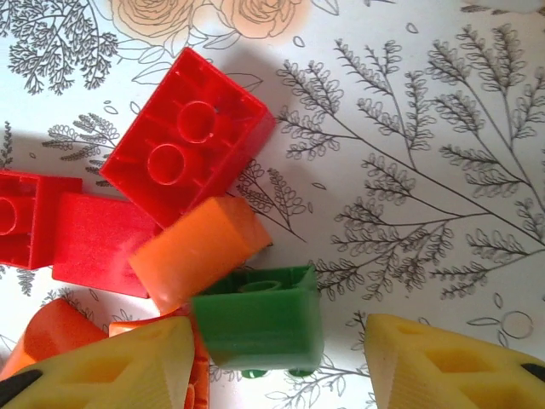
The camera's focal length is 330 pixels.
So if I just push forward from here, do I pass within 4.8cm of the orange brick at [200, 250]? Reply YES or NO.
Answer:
YES
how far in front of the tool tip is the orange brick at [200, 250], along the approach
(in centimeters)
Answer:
0.7cm
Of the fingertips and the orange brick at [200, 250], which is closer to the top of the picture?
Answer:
the orange brick at [200, 250]
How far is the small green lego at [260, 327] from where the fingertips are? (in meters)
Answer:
0.008m
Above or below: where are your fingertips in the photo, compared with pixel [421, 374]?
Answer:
above
